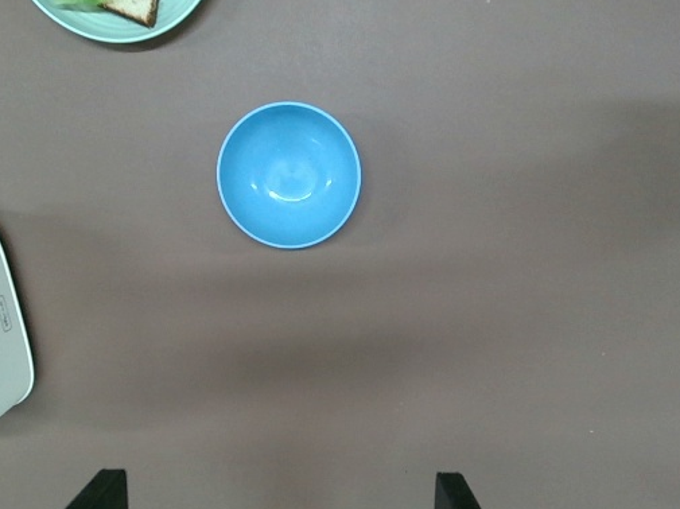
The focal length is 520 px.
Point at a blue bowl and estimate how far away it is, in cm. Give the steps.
Location: (288, 174)
Endpoints: (255, 108), (322, 242)
Size in pixels = √((322 - 255)² + (242 - 108)²) = 150 px
Actual size ≈ 14.0 cm
Distance = focal length · actual size / size in pixels = 520 · 14.0 / 150 = 48.5 cm
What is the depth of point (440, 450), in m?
0.625
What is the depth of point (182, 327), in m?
0.583
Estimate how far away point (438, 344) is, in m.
0.589
